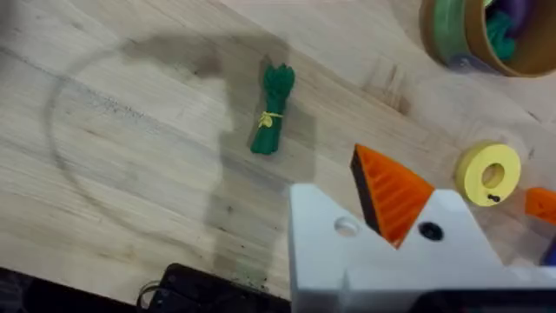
Input: how far away is the point at (552, 241) from the camera in this shot
Use centimetres. Roughly is fine.
Output: 49
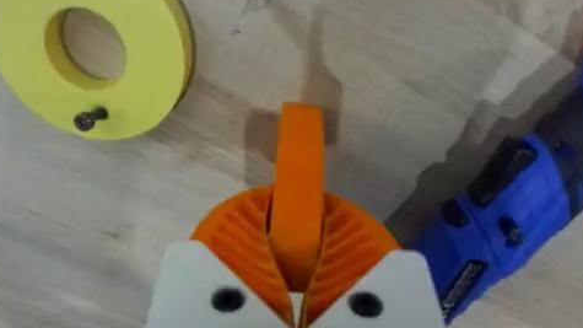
Input: how far away is the point at (233, 128) from the camera in this shot
Use centimetres. Roughly is fine.
Output: 23
